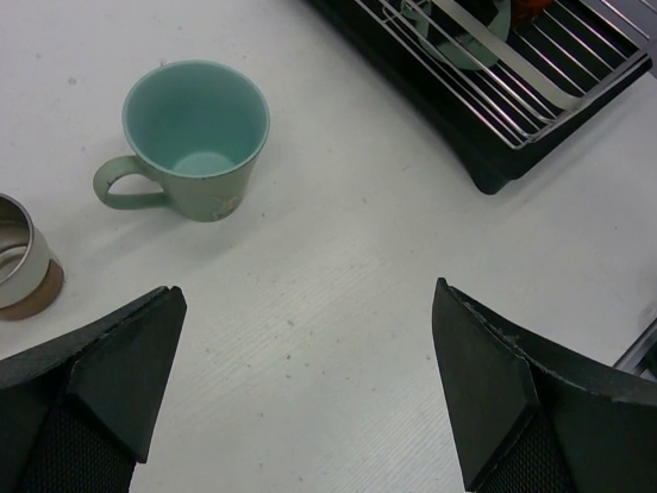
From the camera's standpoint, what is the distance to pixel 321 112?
49.3 centimetres

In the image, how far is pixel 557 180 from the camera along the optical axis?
51.4 centimetres

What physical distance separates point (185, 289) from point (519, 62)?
0.333 metres

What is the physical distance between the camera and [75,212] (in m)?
0.405

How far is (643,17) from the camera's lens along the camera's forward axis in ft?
2.001

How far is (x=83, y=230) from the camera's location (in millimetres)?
400

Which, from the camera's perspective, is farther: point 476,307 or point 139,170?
point 139,170

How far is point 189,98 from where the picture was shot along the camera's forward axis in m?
0.379

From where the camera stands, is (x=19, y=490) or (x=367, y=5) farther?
(x=367, y=5)

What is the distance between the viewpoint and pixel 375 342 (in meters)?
0.405

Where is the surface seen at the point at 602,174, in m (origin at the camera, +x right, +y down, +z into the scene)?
(0.316, -0.083, 0.530)

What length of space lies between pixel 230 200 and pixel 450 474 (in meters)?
0.288

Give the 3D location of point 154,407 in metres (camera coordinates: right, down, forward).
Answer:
(-0.048, 0.044, 0.127)

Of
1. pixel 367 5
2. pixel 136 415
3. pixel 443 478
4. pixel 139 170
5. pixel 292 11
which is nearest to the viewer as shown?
pixel 136 415

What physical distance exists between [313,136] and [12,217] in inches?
10.84

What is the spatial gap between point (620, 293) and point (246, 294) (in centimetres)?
37.5

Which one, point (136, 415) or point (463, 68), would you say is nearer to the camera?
point (136, 415)

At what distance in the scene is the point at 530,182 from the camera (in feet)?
1.659

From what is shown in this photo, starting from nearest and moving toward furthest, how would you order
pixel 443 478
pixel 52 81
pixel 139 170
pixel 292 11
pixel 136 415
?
1. pixel 136 415
2. pixel 139 170
3. pixel 443 478
4. pixel 52 81
5. pixel 292 11

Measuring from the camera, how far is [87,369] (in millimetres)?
92

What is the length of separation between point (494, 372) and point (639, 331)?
45.2 centimetres

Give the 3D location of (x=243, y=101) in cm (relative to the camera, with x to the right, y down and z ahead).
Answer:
(-6.9, -11.6, 37.2)

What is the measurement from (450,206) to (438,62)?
14.7cm
